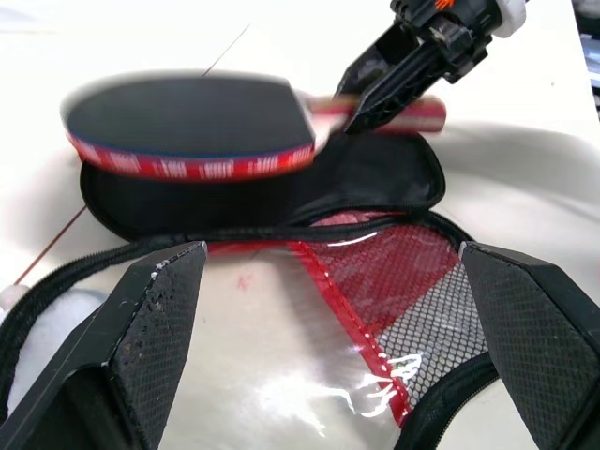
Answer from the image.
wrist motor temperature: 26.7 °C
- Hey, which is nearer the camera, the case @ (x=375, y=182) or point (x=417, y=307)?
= point (x=417, y=307)
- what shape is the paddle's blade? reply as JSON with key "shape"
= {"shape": "rounded"}
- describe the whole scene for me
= A robot gripper holds a table tennis paddle by its handle above an open black case with red trim and a mesh and clear plastic section. The case lies on a white surface. Two dark textured gripper fingers show at the bottom of the frame, and something pale and soft-looking is at the left edge.
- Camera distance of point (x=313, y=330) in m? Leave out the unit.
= 0.217
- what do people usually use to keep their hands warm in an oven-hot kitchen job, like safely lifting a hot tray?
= Oven mitts.
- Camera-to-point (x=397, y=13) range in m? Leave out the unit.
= 0.226
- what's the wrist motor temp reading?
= 26.7 °C
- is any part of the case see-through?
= Yes, the clear plastic part.
